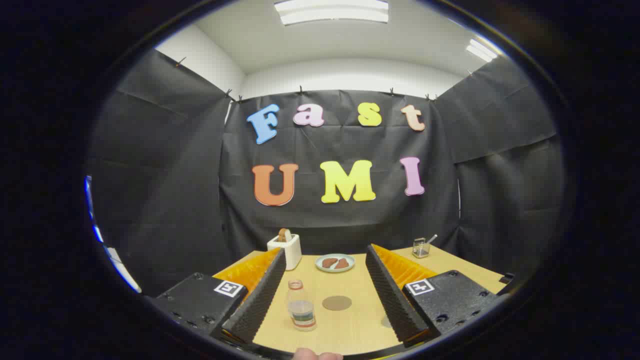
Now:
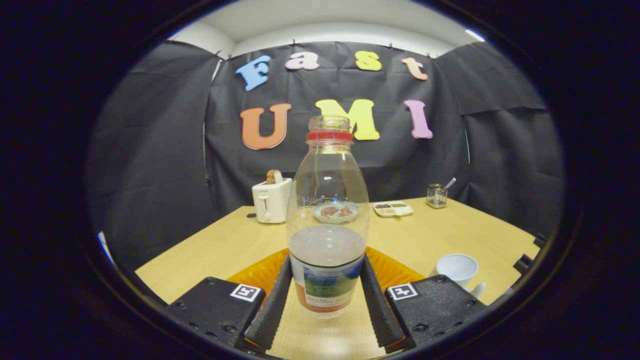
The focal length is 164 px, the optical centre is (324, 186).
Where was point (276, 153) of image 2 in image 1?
[285, 210]
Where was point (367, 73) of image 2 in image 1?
[368, 130]
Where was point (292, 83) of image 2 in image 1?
[299, 141]
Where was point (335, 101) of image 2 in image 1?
[337, 163]
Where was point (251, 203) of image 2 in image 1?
[262, 250]
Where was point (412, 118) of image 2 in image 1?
[406, 176]
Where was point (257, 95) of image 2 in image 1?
[267, 150]
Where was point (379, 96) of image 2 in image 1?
[377, 155]
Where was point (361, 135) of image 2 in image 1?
[359, 196]
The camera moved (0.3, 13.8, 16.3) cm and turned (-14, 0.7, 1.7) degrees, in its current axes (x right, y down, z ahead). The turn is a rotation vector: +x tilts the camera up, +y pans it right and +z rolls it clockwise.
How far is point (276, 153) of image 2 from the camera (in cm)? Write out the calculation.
Match in image 1: (285, 210)
Lens distortion: too large to triangulate
Estimated depth ≈ 85.7 cm
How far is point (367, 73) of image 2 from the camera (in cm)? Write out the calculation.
Match in image 1: (368, 130)
Lens distortion: too large to triangulate
Estimated depth ≈ 85.7 cm
